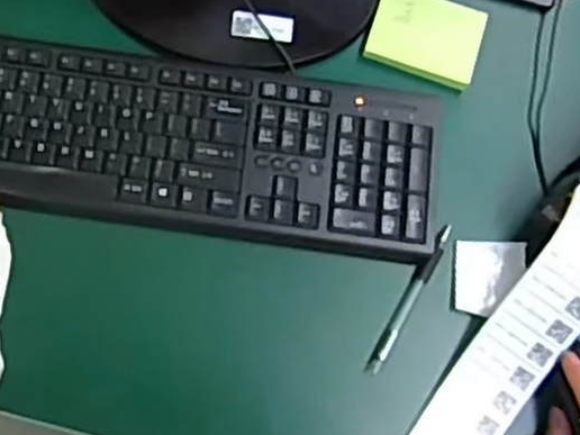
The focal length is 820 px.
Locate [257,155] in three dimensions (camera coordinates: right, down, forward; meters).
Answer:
(-0.025, -0.047, 0.615)

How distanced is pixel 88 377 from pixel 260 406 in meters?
0.132

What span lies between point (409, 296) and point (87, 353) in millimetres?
245

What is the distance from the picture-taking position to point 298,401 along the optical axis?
61.2cm

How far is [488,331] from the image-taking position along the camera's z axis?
24.02 inches

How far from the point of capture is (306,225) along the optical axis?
2.000 ft

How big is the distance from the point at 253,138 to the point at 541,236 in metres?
0.216

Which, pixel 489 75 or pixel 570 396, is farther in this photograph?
pixel 489 75

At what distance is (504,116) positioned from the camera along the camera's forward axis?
2.168ft

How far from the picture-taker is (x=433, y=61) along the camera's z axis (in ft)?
2.168

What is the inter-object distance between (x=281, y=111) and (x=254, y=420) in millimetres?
227

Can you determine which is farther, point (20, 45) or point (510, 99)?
point (510, 99)

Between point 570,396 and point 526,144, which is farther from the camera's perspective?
point 526,144

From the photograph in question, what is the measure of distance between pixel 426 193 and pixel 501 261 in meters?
0.073

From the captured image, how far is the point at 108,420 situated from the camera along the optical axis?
62.0 cm

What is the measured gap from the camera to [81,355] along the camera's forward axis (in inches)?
24.68

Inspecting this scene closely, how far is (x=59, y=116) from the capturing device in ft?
1.947

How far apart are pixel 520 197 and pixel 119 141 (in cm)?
30.2

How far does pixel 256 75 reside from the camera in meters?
0.624

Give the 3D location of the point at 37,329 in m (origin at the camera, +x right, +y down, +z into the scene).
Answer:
(-0.197, 0.088, 0.628)

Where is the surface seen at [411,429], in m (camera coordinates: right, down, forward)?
(0.080, 0.144, 0.600)
